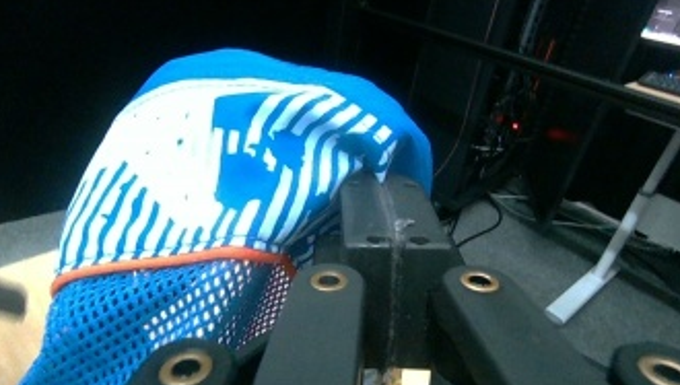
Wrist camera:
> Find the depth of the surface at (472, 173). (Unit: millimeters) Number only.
1882
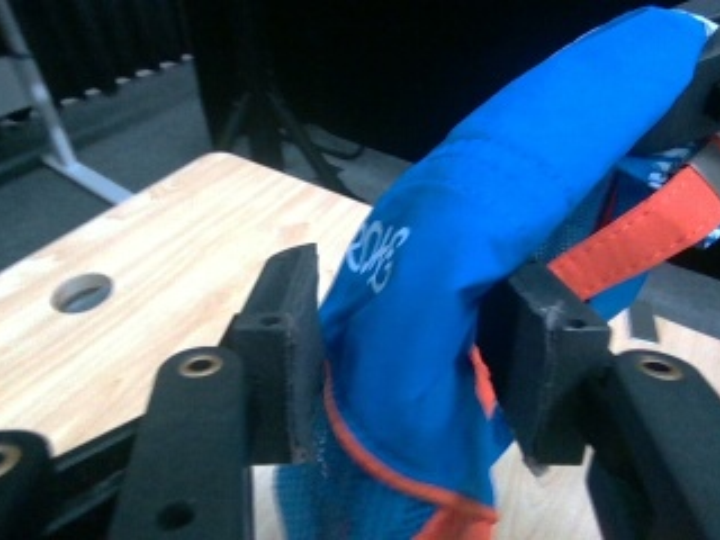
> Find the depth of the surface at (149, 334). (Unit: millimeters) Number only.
390
